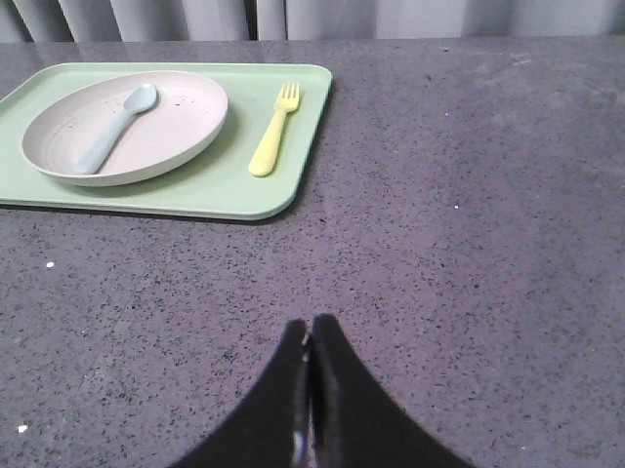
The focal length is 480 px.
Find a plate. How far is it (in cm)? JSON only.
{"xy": [177, 131], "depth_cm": 49.4}
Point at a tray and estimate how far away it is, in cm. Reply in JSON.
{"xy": [213, 185], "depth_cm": 42.4}
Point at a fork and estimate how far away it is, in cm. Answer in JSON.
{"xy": [287, 101], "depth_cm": 51.3}
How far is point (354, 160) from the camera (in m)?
0.439
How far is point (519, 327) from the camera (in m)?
0.297
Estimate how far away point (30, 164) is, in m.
0.422
